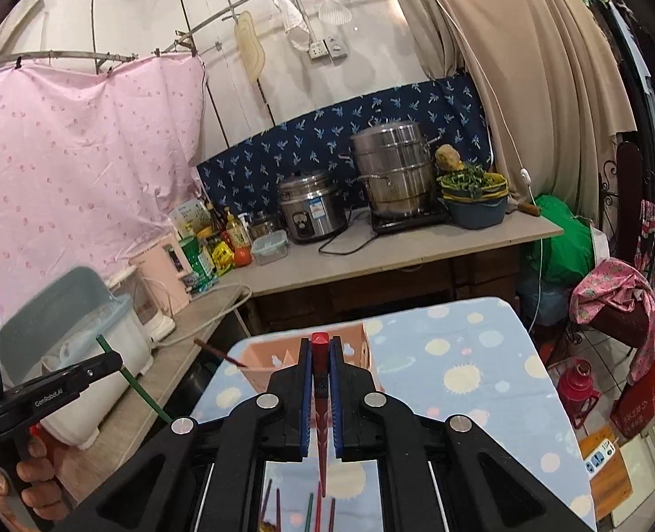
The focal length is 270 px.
So how far is the red chopstick at <319, 343> from the spot at pixel <197, 173>?
1. 14.486m
2. 6.809m
3. 3.200m
4. 1.504m
Answer: 4. 1.504m
How far from the camera would you say the red chopstick at <319, 343> is?
1. 0.108m
2. 0.217m
Answer: 1. 0.108m
Compared to the spot at pixel <129, 350>, how much farther from the lens is the spot at pixel <158, 270>?
1. 0.195m
2. 0.279m
Answer: 2. 0.279m
Depth reading at the spot at pixel <197, 173>?
1. 0.860m
2. 0.558m
3. 1.326m
4. 0.363m
Answer: 3. 1.326m
Is the camera more than 0.6m away from the spot at pixel <176, 231>?
1. Yes
2. No
Answer: 1. Yes
checking depth order, the spot at pixel <252, 112> or the spot at pixel <109, 355> nearer the camera?
1. the spot at pixel <252, 112>
2. the spot at pixel <109, 355>
Answer: 2. the spot at pixel <109, 355>
